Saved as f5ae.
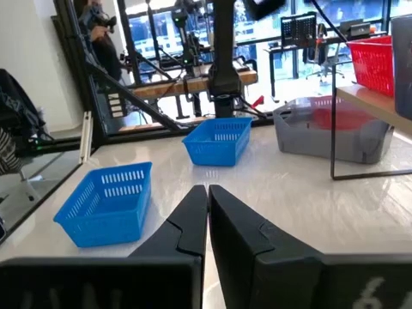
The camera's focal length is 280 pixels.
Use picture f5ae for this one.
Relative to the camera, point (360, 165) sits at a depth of 19.6 in.
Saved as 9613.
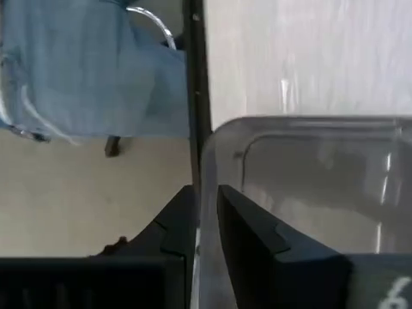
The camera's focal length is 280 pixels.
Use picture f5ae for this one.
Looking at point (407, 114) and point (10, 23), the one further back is point (10, 23).
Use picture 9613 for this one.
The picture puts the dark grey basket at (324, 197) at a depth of 8.6 in.
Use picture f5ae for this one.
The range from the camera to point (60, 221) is 13.8 in.
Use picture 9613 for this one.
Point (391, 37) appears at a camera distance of 7.6 in.
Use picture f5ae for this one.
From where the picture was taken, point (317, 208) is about 15.7 in away.
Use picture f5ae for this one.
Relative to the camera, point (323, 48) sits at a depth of 115.9 in.
